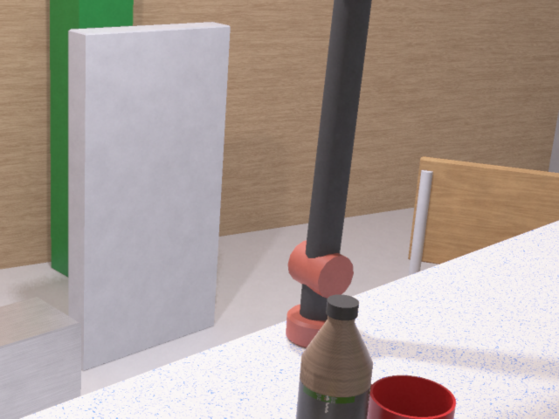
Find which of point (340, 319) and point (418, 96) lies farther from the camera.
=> Point (418, 96)
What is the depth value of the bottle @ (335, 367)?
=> 0.86 m
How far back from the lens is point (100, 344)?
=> 2.91 m
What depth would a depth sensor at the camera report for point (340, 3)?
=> 1.11 m
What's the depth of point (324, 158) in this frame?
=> 1.16 m
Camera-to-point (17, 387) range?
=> 2.08 m
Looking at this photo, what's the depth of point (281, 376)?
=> 1.15 m
